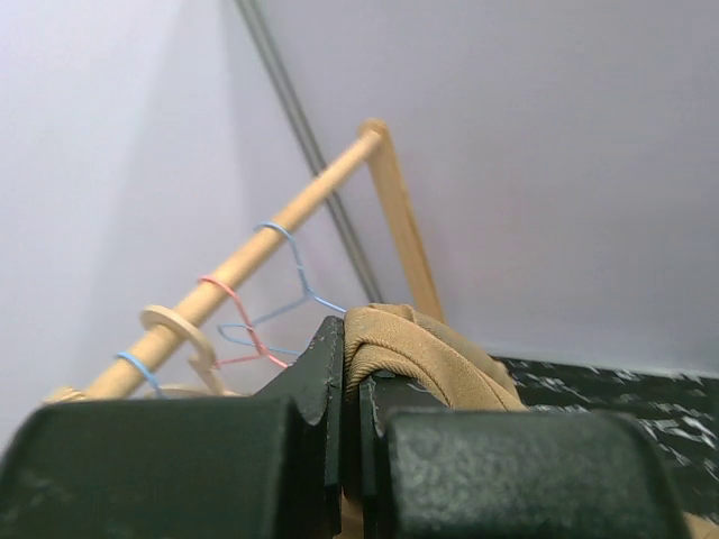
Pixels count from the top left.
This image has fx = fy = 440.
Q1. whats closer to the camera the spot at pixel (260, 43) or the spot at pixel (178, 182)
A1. The spot at pixel (178, 182)

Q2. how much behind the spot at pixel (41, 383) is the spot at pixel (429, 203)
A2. Around 33.0 cm

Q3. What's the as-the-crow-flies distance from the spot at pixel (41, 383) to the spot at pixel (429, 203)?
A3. Around 69.3 cm

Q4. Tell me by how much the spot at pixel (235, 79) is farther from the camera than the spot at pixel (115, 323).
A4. Around 14.7 cm

